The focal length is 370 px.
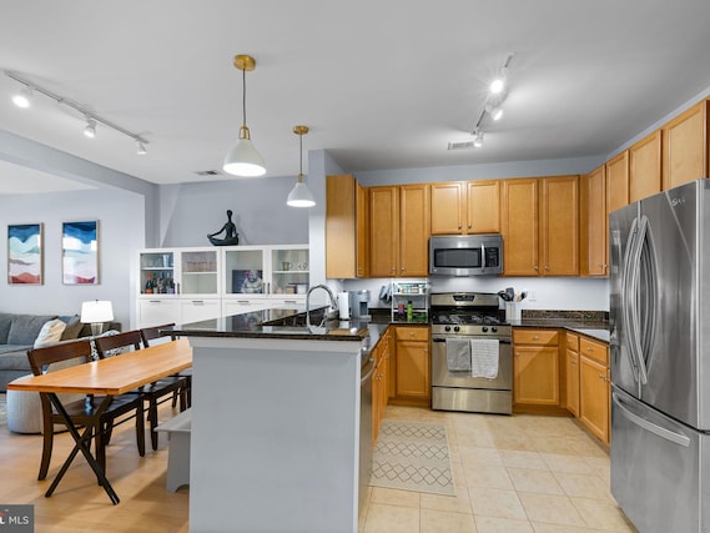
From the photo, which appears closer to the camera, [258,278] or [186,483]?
[186,483]

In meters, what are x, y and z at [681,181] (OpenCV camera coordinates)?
(2.08, -0.54, 2.38)

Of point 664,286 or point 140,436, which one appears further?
point 140,436

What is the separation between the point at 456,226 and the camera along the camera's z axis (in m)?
4.10

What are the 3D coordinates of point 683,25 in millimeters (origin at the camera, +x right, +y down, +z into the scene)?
(1682, -1236, 1918)

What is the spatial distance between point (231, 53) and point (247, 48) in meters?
0.12

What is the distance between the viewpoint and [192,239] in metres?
5.11

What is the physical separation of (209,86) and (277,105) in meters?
0.50

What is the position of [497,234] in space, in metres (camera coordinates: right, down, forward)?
(1.54, -0.35, 4.02)

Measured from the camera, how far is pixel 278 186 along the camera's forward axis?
4.88 metres

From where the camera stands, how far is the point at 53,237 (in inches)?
211

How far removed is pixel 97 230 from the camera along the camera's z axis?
5184 mm

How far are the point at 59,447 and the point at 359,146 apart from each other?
366cm

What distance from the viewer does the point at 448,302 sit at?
432 centimetres

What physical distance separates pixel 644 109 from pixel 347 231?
103 inches

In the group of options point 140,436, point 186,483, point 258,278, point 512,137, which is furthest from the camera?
point 258,278

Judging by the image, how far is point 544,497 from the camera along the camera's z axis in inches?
91.4

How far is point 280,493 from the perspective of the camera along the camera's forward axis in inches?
71.2

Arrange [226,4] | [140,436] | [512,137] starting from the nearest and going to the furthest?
[226,4] → [140,436] → [512,137]

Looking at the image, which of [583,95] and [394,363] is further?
[394,363]

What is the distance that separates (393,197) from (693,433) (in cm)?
319

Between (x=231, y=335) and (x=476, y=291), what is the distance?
3206 mm

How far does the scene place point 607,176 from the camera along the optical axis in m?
3.41
